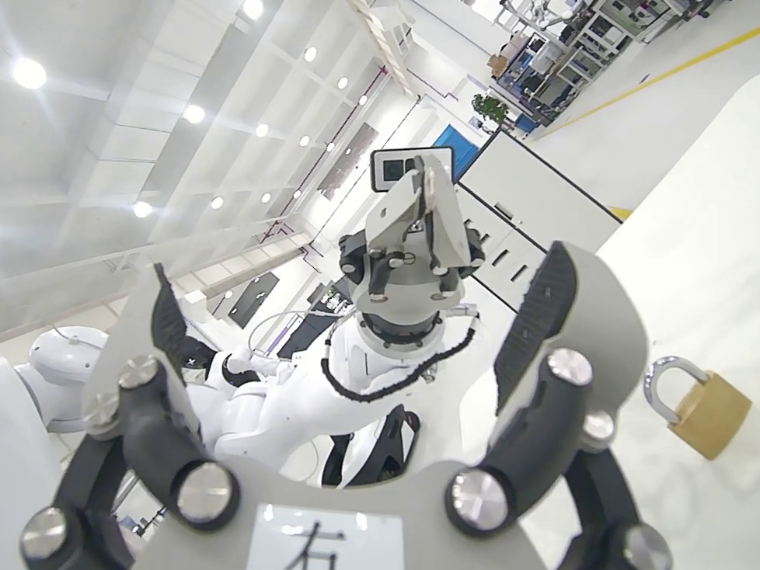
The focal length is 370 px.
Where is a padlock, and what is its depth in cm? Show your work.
Position in the image: (712, 422)
Edges: (670, 429), (714, 372)
Size in pixels = sqrt((714 - 670)^2 + (429 - 372)^2) = 72 px
True size ≈ 4.6 cm
Depth = focal length * true size / size in pixels = 370 * 4.6 / 72 = 23.6 cm
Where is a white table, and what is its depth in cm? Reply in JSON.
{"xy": [742, 199], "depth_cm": 35.0}
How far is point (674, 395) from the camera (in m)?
0.28
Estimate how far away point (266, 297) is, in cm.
728.3
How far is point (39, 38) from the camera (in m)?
2.74
